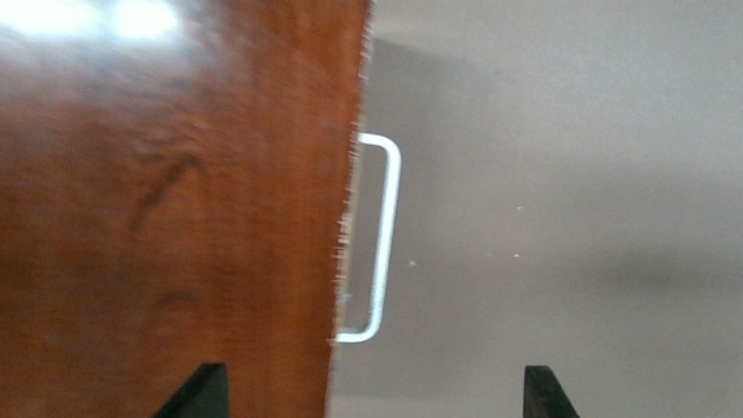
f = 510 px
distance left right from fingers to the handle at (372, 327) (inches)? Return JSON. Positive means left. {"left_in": 1.2}
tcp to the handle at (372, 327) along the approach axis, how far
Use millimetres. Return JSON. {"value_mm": 400}
